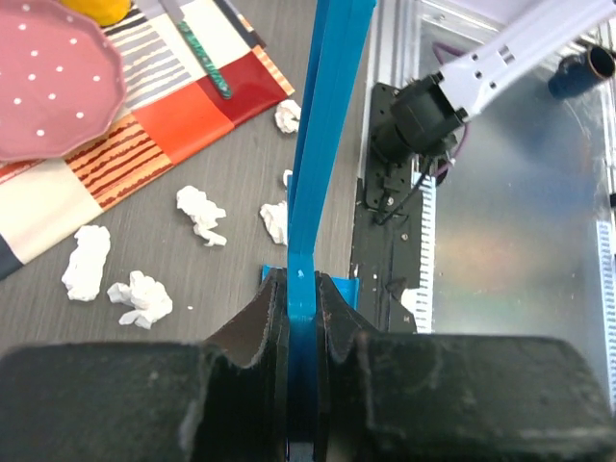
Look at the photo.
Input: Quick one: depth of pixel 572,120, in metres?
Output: It's 0.702 m away.
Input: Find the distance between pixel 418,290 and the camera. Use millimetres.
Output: About 522 mm.
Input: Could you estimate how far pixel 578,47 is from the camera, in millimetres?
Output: I'd estimate 727 mm.
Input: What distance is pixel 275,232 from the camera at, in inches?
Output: Close to 18.2 in.
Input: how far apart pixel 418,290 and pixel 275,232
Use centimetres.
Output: My estimate is 21.6 cm.
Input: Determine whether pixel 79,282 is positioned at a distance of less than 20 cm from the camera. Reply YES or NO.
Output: NO
